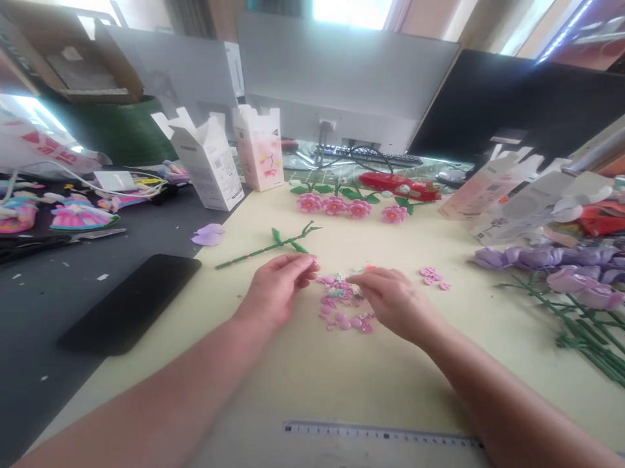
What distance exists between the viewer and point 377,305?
0.800 ft

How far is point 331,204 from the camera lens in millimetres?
470

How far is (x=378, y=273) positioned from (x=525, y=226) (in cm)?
37.7

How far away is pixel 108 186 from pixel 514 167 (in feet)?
2.598

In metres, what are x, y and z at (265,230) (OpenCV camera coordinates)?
(-0.097, -0.008, 0.432)

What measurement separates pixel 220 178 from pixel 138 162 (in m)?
0.393

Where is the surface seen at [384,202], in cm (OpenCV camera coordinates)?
(20.2, -11.6, 55.9)

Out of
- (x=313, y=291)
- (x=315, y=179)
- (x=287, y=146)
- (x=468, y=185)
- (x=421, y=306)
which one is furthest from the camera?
(x=287, y=146)

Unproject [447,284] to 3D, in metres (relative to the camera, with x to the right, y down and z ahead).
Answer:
(0.244, 0.122, 0.347)

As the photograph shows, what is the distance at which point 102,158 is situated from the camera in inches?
22.85

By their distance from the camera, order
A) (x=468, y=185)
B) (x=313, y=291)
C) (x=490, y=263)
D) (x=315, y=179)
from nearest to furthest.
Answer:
(x=313, y=291)
(x=490, y=263)
(x=468, y=185)
(x=315, y=179)

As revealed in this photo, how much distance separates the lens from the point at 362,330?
282 millimetres

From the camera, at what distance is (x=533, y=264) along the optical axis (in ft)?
1.193

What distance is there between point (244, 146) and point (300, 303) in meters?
0.434

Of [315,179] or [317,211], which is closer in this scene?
[317,211]

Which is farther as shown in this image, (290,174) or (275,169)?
(290,174)

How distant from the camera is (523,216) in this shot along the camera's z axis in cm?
36.4

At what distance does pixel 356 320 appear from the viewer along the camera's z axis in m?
0.292

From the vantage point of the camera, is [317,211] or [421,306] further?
[317,211]

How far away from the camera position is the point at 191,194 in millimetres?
525

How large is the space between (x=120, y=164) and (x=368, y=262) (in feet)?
2.425

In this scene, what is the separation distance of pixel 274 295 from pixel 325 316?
116mm

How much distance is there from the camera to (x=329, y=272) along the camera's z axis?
1.174ft
